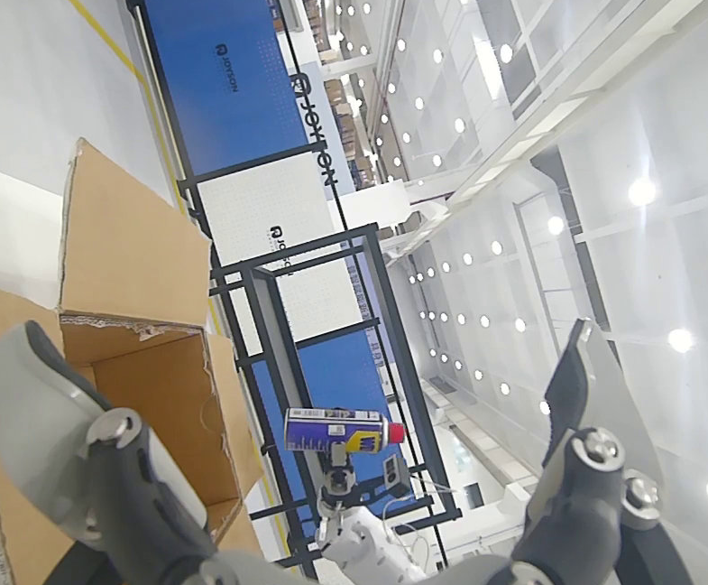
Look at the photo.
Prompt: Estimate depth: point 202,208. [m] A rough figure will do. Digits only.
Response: 3.30

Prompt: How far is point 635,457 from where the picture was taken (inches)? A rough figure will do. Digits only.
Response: 3

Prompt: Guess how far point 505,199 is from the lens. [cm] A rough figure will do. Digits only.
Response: 626

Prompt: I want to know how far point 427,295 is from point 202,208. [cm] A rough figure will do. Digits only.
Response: 458

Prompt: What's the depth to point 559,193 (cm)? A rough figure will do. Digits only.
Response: 557

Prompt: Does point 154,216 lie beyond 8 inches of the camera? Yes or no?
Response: Yes

